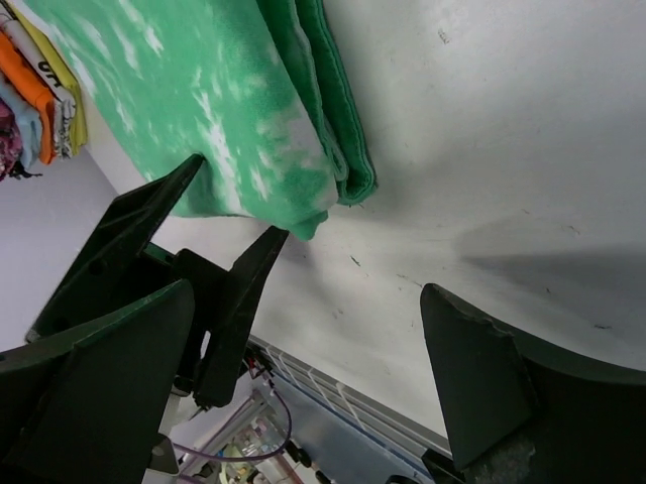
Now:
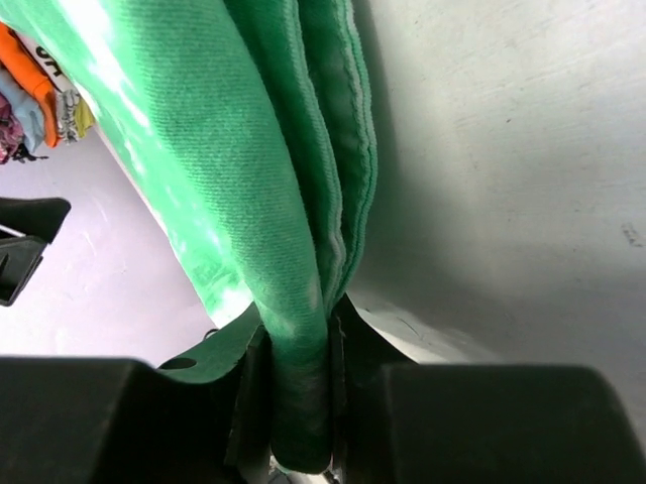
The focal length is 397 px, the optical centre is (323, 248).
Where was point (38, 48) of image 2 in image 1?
[40, 63]
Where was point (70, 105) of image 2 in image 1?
[66, 117]
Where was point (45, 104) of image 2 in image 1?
[45, 114]
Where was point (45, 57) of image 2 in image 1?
[47, 71]
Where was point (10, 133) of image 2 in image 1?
[9, 147]
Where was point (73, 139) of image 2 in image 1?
[66, 156]
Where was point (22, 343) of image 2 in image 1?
hidden
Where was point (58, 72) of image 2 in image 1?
[57, 83]
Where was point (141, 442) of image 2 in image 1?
on the gripper
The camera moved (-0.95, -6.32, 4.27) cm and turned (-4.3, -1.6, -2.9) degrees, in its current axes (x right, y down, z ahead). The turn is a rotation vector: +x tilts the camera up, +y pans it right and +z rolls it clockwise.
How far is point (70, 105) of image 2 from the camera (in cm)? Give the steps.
In image 1: (66, 117)
Lens distortion: small
Corrected for the turn = (66, 117) rotated by (4.3, 1.6, 2.9) degrees = (82, 73)
Parallax in y = 73 - 105 = -32 px
Pixels from centre = 73 - 248 = -175 px
Depth = (focal length · move down - pixels from centre · move ahead) / parallax = (397 · (-6.32) - (-175) · 4.27) / (-32) = (-2509.04 - (-747.25)) / (-32) = -1761.79 / (-32) = 55.1 cm
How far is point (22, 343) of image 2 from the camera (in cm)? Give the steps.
In image 1: hidden, so can't triangulate
Estimated depth ≈ 83.1 cm
